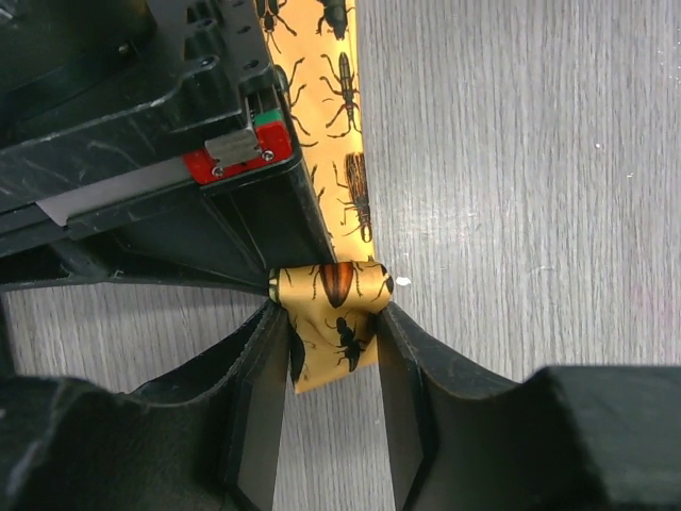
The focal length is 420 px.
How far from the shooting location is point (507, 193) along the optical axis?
16.9cm

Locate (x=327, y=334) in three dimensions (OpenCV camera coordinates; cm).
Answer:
(-0.5, 2.6, 14.1)

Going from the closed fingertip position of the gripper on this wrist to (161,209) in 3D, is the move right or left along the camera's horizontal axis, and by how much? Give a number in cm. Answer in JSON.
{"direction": "left", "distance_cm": 3.4}

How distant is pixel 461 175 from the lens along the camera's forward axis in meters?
0.168

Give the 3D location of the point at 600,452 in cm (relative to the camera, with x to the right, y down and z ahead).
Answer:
(1.9, 1.4, 3.1)

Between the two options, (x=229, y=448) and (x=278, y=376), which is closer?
(x=229, y=448)

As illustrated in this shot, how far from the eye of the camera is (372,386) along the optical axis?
176mm

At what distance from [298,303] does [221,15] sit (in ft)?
0.264

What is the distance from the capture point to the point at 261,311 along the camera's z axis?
12.7cm

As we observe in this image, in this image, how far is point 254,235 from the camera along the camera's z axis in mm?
118

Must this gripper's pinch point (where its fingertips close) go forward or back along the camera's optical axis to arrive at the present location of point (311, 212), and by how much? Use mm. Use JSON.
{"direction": "back", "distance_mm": 41}

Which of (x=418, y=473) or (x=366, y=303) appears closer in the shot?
(x=418, y=473)

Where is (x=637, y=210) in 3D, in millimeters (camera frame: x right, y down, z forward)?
(123, -20, 172)

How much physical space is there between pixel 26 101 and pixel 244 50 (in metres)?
0.040

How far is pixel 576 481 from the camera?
0.108 feet

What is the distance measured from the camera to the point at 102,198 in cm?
8.3

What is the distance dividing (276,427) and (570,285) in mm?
133

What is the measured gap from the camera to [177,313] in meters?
0.170

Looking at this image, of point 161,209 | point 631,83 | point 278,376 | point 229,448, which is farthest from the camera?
point 631,83

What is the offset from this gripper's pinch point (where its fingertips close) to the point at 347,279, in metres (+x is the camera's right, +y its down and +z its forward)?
(0.005, -0.011, -0.017)

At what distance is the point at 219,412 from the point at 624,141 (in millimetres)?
186

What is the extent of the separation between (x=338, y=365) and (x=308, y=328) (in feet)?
0.072

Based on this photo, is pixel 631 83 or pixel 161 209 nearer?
pixel 161 209

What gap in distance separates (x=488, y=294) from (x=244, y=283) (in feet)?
0.329

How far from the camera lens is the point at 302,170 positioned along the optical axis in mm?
94

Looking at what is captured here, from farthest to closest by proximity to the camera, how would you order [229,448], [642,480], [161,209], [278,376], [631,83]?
1. [631,83]
2. [278,376]
3. [161,209]
4. [229,448]
5. [642,480]

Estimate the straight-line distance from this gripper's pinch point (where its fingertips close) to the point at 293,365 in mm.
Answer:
26
